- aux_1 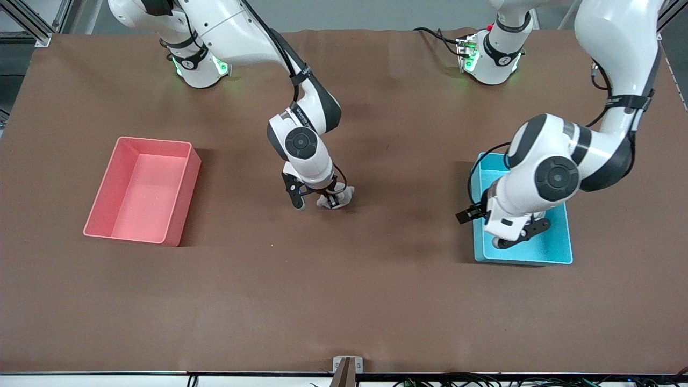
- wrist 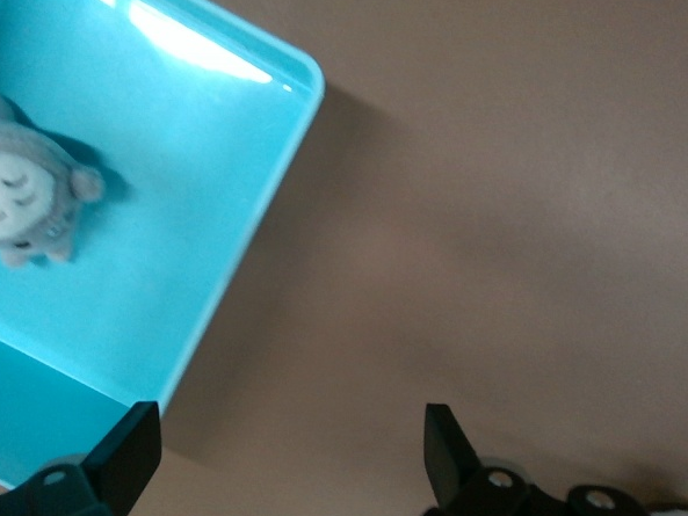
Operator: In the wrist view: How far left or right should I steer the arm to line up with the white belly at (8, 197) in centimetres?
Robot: 18.4 centimeters to the left.
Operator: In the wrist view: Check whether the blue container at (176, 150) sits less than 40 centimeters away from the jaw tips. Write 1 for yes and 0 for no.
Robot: 1
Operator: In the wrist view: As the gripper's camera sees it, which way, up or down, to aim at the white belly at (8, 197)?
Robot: Up.
